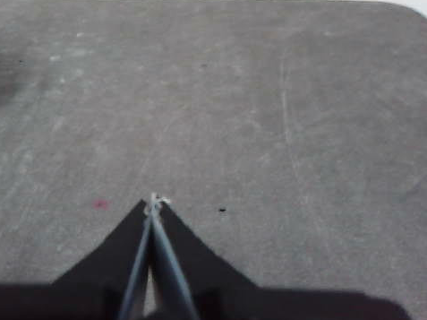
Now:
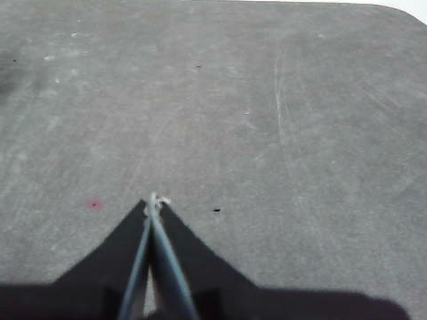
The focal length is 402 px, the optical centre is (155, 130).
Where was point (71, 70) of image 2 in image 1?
[76, 70]
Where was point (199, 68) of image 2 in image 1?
[204, 67]
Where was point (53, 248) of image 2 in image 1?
[59, 248]
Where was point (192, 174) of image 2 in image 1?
[198, 174]
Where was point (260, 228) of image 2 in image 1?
[266, 228]
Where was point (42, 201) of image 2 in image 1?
[48, 201]
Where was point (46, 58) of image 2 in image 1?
[51, 58]
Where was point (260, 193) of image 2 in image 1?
[266, 192]
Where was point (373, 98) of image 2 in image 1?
[380, 96]
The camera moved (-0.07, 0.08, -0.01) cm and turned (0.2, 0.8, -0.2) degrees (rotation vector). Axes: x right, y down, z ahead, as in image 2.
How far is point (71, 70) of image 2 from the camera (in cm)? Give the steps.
In image 1: (76, 70)
Lens distortion: small
Corrected for the turn = (76, 70) rotated by (-0.2, -0.8, 0.2) degrees = (70, 71)
Disparity in x = 70 − 71 = -1 px, too small to triangulate
Depth ≈ 47.9 cm
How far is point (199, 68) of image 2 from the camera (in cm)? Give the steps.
In image 1: (204, 67)
Lens distortion: small
Corrected for the turn = (204, 67) rotated by (-0.2, -0.8, 0.2) degrees = (199, 69)
Disparity in y = 69 − 68 = 1 px, too small to triangulate
Depth ≈ 49.4 cm
